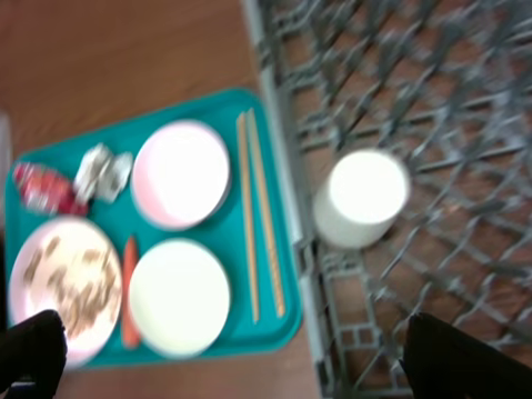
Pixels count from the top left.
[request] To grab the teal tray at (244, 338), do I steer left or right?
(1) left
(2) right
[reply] 2
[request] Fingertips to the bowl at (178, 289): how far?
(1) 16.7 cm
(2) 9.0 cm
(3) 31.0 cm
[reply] 3
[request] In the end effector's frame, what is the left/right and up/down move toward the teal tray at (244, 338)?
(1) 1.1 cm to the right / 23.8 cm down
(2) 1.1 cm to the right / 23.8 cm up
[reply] 1
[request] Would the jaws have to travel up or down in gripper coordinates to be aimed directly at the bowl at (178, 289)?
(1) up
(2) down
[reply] 2
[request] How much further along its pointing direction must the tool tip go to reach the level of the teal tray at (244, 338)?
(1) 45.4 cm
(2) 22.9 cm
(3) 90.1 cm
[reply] 2
